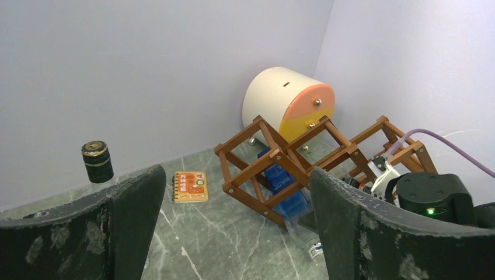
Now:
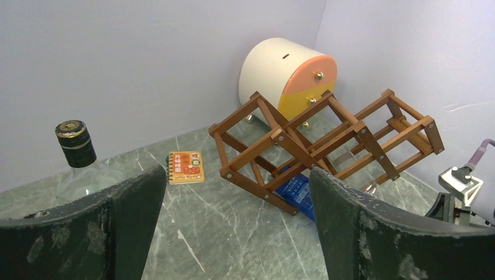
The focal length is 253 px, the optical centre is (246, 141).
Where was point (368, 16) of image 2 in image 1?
[363, 48]
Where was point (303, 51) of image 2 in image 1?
[303, 79]
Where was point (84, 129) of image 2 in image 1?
[106, 149]
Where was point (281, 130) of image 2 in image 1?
[279, 150]
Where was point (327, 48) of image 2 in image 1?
[325, 78]
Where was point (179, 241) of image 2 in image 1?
[182, 257]
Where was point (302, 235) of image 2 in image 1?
[301, 255]
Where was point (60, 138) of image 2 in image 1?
[85, 156]
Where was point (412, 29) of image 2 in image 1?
[404, 61]
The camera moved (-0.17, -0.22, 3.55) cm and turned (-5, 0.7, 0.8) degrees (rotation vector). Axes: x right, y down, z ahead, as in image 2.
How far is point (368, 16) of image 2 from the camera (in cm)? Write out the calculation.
In image 1: (363, 48)
Lens distortion: small
Without the rotation = (363, 48) rotated by (5, -0.7, -0.8) degrees = (362, 21)
Parallax in x = 362 − 368 = -6 px, too small to triangulate
Depth by eye ≈ 70.5 cm
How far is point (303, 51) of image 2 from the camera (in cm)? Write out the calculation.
In image 1: (303, 79)
Lens distortion: small
Without the rotation = (303, 79) rotated by (5, -0.7, -0.8) degrees = (300, 54)
Parallax in x = 300 − 303 = -3 px, too small to triangulate
Depth by eye ≈ 64.0 cm
